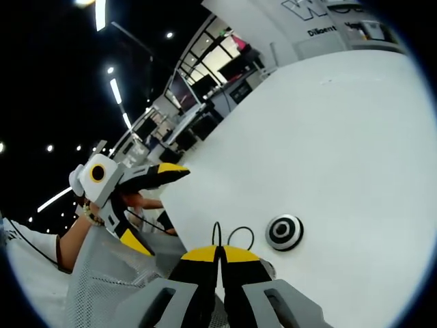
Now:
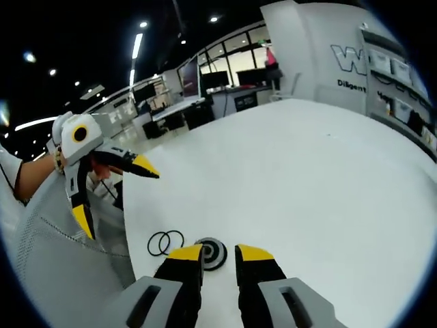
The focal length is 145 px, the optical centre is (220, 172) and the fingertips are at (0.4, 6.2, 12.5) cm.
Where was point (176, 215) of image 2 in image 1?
[233, 213]
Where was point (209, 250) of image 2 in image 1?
[285, 229]
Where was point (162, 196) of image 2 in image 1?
[209, 202]
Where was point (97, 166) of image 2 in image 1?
[130, 199]
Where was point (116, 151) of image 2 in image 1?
[138, 173]
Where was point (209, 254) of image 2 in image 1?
[287, 232]
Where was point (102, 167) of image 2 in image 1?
[134, 197]
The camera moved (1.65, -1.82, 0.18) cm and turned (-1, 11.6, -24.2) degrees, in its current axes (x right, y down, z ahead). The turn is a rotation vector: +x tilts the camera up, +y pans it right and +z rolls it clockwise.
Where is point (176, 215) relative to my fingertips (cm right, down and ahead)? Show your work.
Match in image 1: (233, 213)
Lens distortion: too large to triangulate
Estimated depth ~ 23.4 cm
Right of the camera ~ -7.6 cm
Down from the camera ~ 7.4 cm
From the fingertips = (right, down, depth) - fingertips = (-7.6, 7.4, 23.4) - (0.4, 6.2, 12.5) = (-8.0, 1.2, 10.9) cm
Between the fingers? no
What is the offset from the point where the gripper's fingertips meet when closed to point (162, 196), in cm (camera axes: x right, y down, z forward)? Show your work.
Match in image 1: (209, 202)
Lens distortion: small
Corrected for the turn = (209, 202) rotated by (1, -11.6, 24.2) degrees = (168, 187)
Parallax in y = 187 - 196 = -9 px, too small to triangulate
Estimated depth ~ 28.4 cm
Right of the camera ~ -12.1 cm
Down from the camera ~ 5.0 cm
From the fingertips = (right, down, depth) - fingertips = (-12.1, 5.0, 28.4) - (0.4, 6.2, 12.5) = (-12.5, -1.2, 15.9) cm
Between the fingers? no
